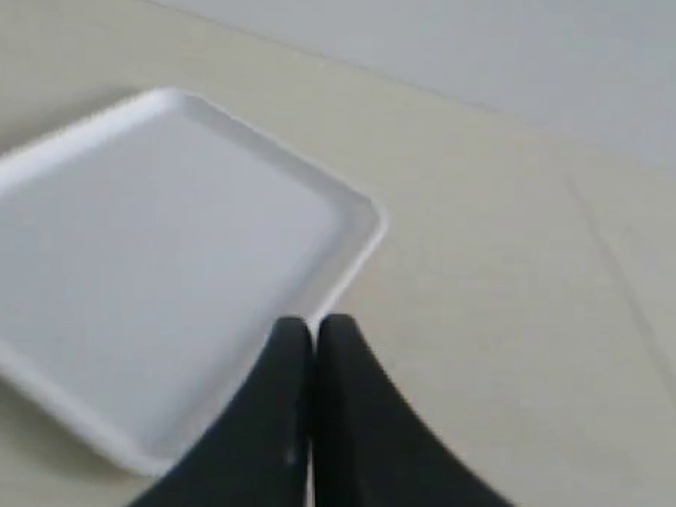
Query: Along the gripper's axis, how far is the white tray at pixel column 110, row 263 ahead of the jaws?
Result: ~24.1 centimetres.
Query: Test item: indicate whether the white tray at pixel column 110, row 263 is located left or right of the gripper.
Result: Left.
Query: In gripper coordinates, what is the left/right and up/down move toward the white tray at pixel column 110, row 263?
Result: 10.6 centimetres to the left, then 10.6 centimetres down.
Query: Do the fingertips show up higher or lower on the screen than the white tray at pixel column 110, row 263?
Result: Lower.
